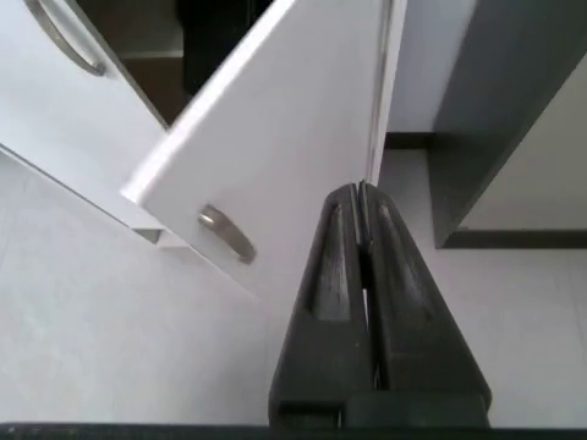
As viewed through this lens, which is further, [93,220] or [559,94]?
[93,220]

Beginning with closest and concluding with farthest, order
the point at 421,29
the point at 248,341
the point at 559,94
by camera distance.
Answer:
the point at 559,94 → the point at 421,29 → the point at 248,341

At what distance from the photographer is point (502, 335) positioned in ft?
3.149

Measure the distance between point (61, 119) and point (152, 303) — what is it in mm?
673

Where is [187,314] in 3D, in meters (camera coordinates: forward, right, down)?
(1.095, -0.277, 0.252)

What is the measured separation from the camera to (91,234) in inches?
47.41

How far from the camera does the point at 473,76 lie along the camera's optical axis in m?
0.702

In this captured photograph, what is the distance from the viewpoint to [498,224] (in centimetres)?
84.3

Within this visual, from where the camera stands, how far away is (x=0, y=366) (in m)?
1.128

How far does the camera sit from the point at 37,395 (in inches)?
42.98

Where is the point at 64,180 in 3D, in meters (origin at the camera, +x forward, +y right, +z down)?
(0.734, -0.396, -0.070)

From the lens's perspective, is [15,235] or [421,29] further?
[15,235]

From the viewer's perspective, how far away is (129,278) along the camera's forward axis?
114.8 centimetres

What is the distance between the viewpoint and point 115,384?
1.069 m

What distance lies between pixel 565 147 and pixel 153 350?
40.50 inches

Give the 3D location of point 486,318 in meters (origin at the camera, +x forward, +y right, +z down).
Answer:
(0.979, 0.491, 0.251)

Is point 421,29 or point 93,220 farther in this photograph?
point 93,220

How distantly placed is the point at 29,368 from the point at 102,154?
792 mm

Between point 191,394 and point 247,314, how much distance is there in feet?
0.773

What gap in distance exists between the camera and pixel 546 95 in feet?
1.508

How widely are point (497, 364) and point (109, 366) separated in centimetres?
98.5

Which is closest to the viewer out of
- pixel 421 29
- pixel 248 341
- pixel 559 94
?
pixel 559 94

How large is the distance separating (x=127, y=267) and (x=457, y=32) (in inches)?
39.73
